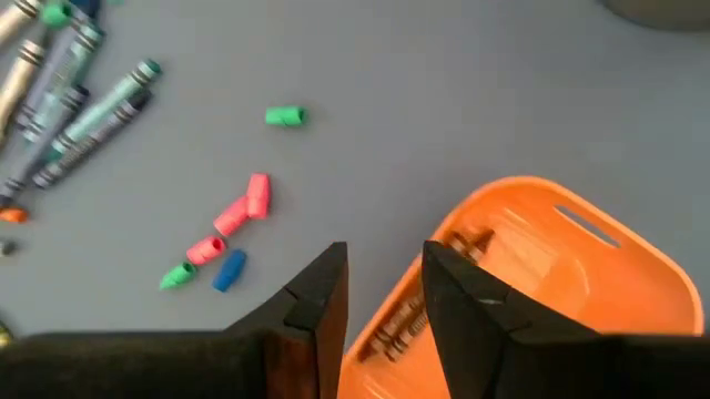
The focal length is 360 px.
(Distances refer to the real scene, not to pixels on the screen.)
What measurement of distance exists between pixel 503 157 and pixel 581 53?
0.07 m

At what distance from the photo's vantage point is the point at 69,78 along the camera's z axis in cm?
21.1

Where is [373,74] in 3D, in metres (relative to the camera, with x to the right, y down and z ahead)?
(0.011, -0.069, 0.201)

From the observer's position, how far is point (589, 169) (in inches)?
7.58

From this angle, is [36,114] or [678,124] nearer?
[678,124]

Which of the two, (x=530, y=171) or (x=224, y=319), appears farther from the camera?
(x=224, y=319)

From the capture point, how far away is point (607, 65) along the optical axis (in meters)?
0.19

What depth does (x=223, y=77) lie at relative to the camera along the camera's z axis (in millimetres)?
209

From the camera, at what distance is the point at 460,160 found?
0.652 feet

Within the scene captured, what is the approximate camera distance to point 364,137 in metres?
0.20

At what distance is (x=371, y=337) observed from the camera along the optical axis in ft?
0.65

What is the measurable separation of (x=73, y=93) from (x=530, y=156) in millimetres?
265

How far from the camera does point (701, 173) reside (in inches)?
7.37

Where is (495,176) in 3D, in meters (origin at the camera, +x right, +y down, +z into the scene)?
(0.078, -0.012, 0.198)

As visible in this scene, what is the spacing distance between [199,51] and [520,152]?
19.1 centimetres

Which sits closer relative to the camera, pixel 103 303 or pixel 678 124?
pixel 678 124

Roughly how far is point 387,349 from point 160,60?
0.704ft
